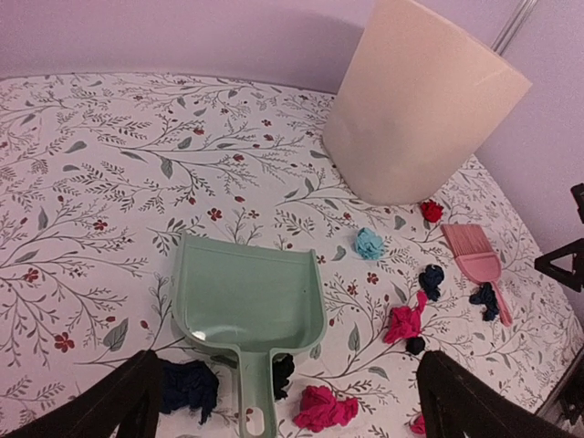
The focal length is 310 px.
As far as I can tell, the spot at pixel <104, 199> is 302 mm from the camera.
Between the spot at pixel <468, 234> and the spot at pixel <223, 423>, the nearer to the camera turns out to be the spot at pixel <223, 423>.
Along the camera's viewing axis, the spot at pixel <371, 241> is 366 mm out.
The spot at pixel <200, 74> is at a depth of 537 mm.
The estimated depth of the spot at pixel <43, 244> from the camera is 244 mm.
The spot at pixel <468, 234> lies at a distance from the spot at pixel <223, 423> of about 472 mm.
